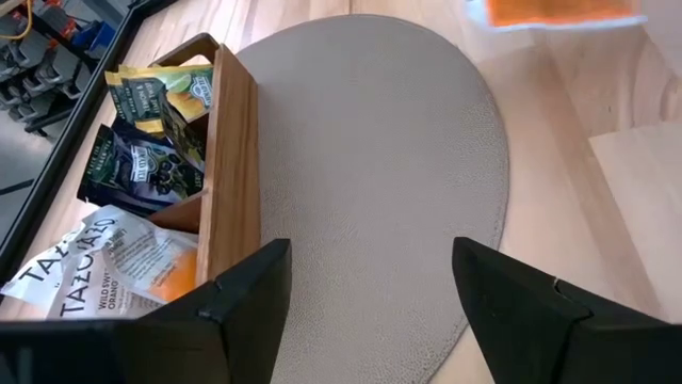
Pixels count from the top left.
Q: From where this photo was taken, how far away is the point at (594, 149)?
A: 17.5 cm
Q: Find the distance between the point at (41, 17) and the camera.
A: 223.0 cm
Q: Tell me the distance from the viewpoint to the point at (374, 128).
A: 24.3 cm
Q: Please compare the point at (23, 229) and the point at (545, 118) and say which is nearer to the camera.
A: the point at (545, 118)
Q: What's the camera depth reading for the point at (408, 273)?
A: 18.4 cm
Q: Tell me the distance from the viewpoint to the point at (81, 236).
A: 19.5 cm
